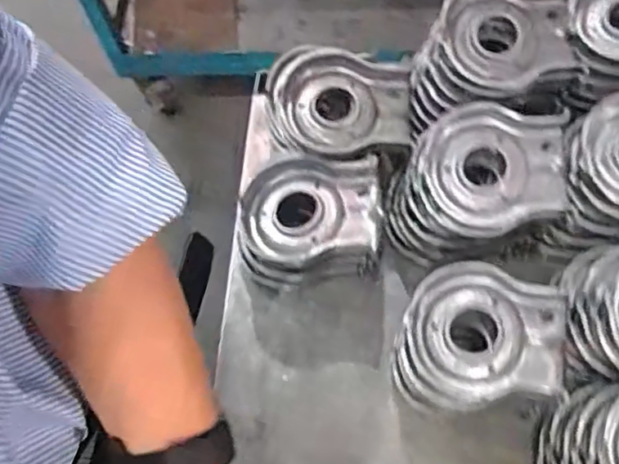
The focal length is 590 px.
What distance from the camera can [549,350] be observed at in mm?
459

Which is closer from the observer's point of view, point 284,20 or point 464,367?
point 464,367

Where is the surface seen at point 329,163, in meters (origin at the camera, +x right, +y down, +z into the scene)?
(0.019, -0.062, 0.537)

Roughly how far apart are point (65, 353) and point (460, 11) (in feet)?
1.401

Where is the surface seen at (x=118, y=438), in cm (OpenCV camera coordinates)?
(-10.5, 11.5, 33.7)

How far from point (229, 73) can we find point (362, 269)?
40.93 inches

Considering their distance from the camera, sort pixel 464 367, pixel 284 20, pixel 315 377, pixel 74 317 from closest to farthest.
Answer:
1. pixel 74 317
2. pixel 464 367
3. pixel 315 377
4. pixel 284 20

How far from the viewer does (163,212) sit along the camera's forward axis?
1.032ft

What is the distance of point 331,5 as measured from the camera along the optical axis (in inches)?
62.29

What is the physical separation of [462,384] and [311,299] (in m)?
0.190

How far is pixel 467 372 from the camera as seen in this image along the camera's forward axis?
0.459 meters

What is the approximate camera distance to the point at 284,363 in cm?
57.2

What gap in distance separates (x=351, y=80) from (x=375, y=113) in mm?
42

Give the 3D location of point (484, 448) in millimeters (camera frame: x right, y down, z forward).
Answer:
(156, 193, 522)

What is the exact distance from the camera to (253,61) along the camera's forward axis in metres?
1.487

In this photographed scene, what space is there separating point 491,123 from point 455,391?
0.228 m

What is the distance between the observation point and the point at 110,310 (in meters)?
0.348

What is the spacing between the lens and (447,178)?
504mm

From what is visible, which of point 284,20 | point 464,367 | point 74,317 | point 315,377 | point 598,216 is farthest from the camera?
point 284,20

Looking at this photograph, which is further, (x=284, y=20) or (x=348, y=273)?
(x=284, y=20)

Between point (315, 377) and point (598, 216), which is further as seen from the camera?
point (315, 377)

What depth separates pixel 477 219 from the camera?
0.498 metres

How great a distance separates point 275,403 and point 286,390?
0.051 ft
